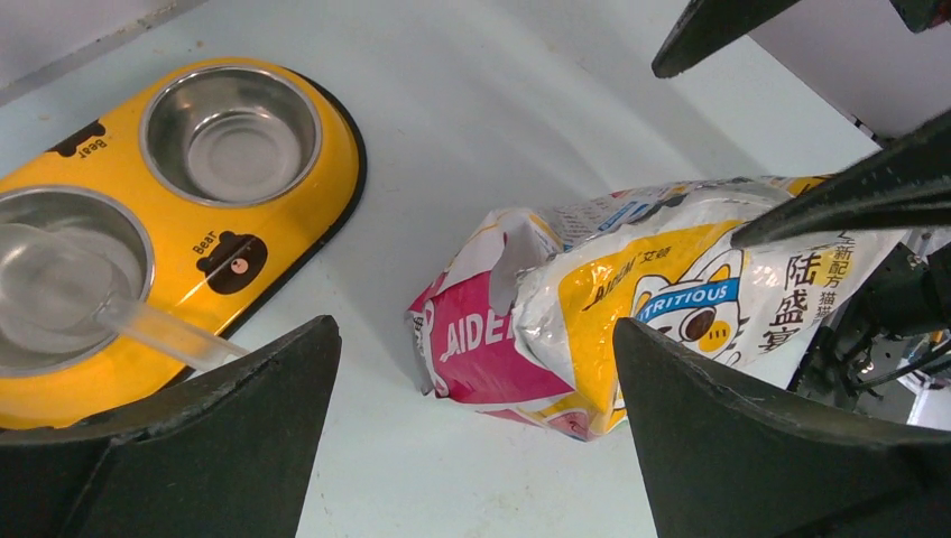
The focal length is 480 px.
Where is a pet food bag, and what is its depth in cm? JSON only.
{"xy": [560, 269], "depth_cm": 19.8}
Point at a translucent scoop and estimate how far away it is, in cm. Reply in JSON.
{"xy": [64, 286], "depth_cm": 35.9}
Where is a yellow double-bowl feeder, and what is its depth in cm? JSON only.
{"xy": [203, 185], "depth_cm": 41.7}
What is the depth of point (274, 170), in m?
0.439
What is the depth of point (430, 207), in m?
0.467
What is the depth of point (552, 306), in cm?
20.4
